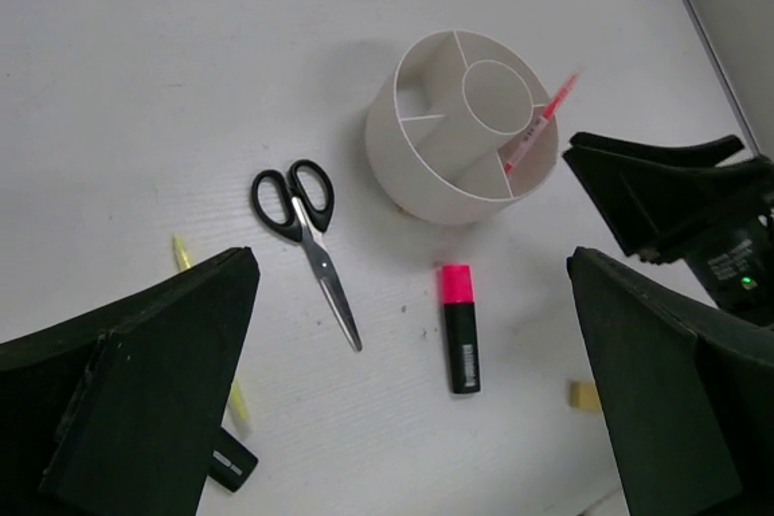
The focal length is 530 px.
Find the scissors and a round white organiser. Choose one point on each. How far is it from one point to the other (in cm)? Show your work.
Scissors: at (303, 227), depth ≈ 41.0 cm
Round white organiser: at (461, 100), depth ≈ 37.5 cm
Offset in the image plane ≈ 15.3 cm
Depth offset = 41.0 - 37.5 = 3.5 cm
Total distance = sqrt(offset in the image plane^2 + depth offset^2) = sqrt(15.3^2 + 3.5^2) = 15.7 cm
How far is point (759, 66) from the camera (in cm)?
76.8
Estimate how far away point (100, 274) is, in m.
0.345
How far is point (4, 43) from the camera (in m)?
0.364
